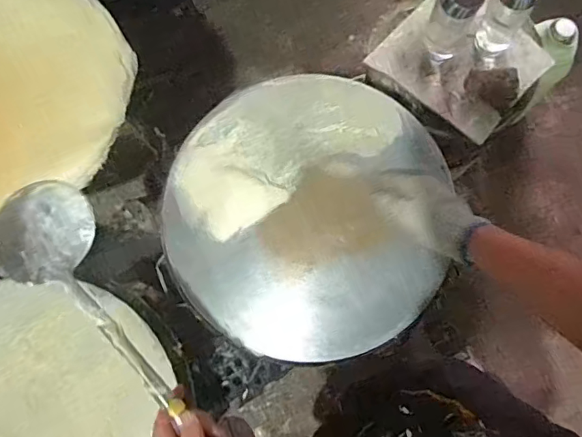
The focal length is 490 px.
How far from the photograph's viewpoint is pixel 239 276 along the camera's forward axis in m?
0.648

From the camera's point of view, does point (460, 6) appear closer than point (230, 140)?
No

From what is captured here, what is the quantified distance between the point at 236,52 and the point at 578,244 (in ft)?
4.039

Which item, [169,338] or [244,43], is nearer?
[169,338]

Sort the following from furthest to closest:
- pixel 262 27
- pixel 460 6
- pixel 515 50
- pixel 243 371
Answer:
pixel 262 27 > pixel 515 50 > pixel 460 6 > pixel 243 371

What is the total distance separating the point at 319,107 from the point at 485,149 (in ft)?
2.832

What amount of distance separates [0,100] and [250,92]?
0.352m

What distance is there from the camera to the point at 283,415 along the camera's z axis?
137.4 centimetres

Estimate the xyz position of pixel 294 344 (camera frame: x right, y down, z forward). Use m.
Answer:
(0.005, 0.163, 0.635)

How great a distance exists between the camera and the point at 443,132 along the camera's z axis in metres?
1.030

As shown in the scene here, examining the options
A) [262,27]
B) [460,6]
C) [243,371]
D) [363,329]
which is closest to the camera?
[363,329]

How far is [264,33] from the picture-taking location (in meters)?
1.606

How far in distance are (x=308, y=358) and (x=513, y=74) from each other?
72.5cm

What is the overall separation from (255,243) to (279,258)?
39 millimetres

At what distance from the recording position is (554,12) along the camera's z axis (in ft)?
6.454

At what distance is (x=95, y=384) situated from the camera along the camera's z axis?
0.627 m

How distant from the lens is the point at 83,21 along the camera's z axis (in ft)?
2.367

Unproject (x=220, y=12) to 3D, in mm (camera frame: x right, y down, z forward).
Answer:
(-237, -698, 1678)

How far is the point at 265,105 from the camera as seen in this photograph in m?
0.696

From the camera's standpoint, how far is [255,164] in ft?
2.189

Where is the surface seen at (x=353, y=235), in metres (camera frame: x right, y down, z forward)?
(0.084, 0.023, 0.649)

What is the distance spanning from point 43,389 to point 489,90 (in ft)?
3.053

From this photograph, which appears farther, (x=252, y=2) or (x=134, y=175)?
(x=252, y=2)
